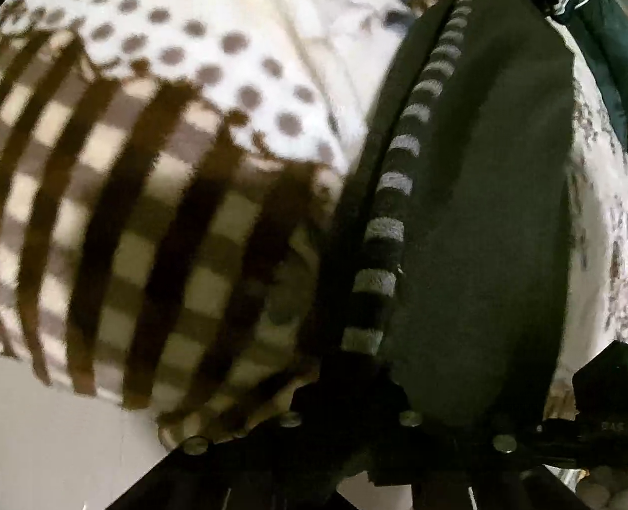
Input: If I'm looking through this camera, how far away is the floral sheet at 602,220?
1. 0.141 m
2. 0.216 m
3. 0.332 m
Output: 3.
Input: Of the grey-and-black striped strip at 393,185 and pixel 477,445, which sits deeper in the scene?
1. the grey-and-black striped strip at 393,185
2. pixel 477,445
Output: 1.
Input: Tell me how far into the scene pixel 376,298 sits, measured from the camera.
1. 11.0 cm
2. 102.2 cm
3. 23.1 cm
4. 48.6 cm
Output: 1.
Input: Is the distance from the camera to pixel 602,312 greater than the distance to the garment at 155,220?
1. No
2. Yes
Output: 2.
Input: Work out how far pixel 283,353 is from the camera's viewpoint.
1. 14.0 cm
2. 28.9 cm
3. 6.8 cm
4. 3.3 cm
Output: 1.
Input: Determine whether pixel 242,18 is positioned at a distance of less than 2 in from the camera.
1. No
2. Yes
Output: 1.
